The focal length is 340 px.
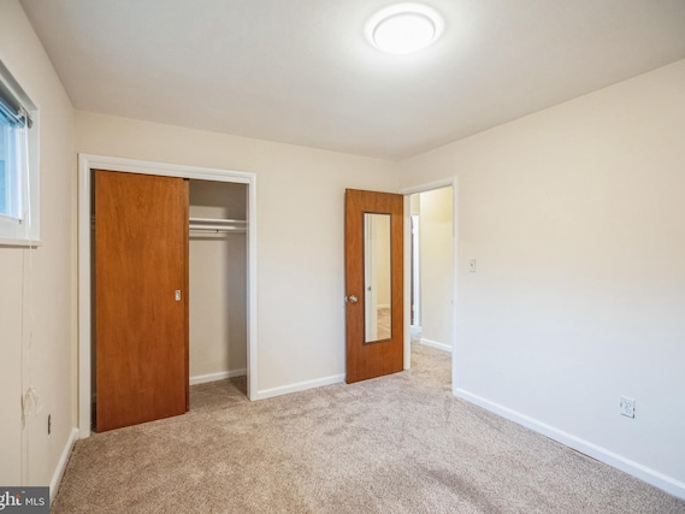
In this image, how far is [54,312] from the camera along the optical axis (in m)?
2.05

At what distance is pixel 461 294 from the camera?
3.19m

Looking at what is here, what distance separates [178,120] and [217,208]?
3.54 feet

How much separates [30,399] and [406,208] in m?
3.48

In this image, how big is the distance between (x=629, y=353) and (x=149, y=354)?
11.3 ft

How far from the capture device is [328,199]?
142 inches

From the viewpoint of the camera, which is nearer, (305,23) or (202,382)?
(305,23)

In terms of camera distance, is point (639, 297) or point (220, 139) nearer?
point (639, 297)

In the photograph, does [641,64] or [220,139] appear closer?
[641,64]

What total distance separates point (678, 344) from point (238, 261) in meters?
3.68

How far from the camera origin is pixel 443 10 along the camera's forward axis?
58.7 inches

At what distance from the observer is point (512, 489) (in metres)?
1.90

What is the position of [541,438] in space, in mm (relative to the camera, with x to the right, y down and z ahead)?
(1477, 1349, 2447)

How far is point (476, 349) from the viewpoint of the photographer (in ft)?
10.1

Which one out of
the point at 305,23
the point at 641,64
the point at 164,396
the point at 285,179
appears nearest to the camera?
the point at 305,23

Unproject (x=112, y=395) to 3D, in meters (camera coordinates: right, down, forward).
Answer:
(-1.78, 1.08, 2.66)

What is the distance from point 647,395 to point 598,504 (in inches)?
28.1

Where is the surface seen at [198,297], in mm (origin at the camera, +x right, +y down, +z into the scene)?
(-1533, 436, 3619)

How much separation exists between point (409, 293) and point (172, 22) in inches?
127

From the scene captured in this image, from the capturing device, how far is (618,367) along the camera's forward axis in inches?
83.5

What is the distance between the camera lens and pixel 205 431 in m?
2.62

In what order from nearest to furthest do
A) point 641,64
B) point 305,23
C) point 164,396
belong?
1. point 305,23
2. point 641,64
3. point 164,396

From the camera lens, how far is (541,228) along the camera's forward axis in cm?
256
